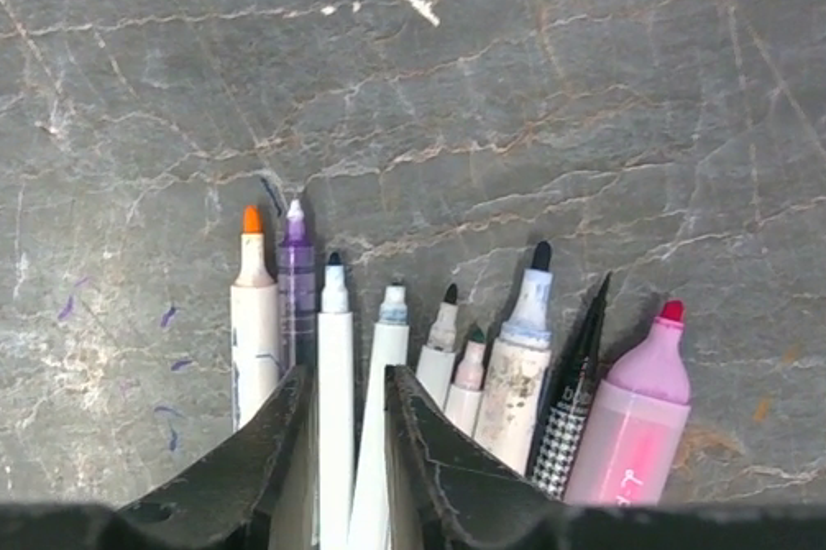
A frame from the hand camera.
Looking at the image, how far left or right of the fingertips is the pink marker? A rough figure will do.
right 7 centimetres
Could you estimate how far the pink marker is from the camera? A rough figure will do.
18 centimetres
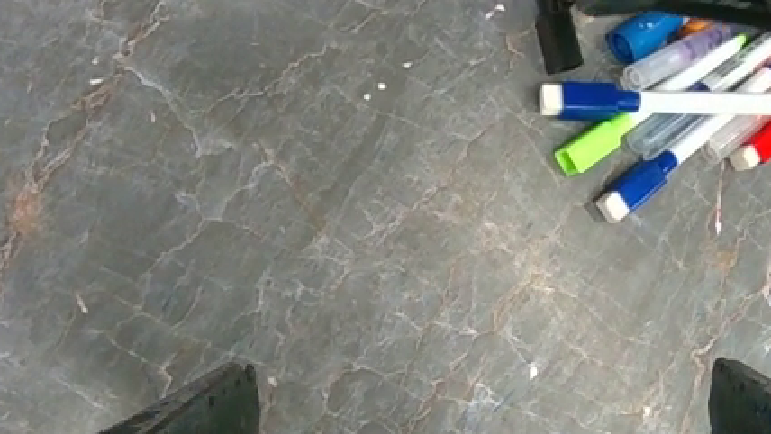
Looking at the image, how far left or right of the fingertips is the black cap? A rough figure will do.
right 3 centimetres
Could you estimate how far the black cap is from the camera? A rough figure will do.
32 centimetres
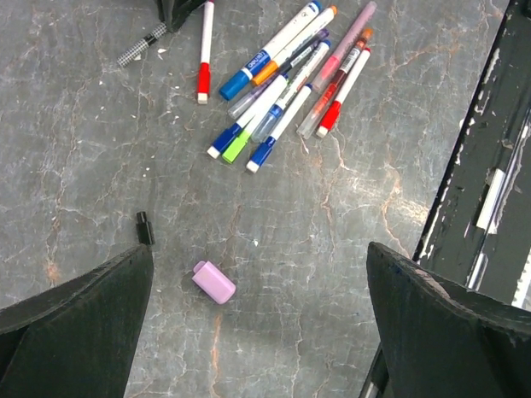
Looking at the image, how far left or right of the fingertips is the lilac pen cap? A rough figure will do.
left 5 centimetres
Could you estimate how far the small metal spring is from the camera? A rough figure will do.
38 centimetres
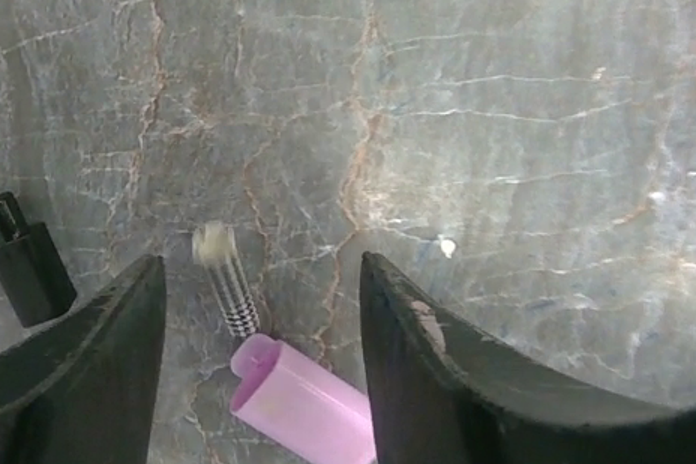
Looking at the image, how far left or right of the fingertips is the black cap? A rough figure will do.
left 6 centimetres
Could you estimate how far the black cap is from the camera? A rough figure will do.
16 centimetres
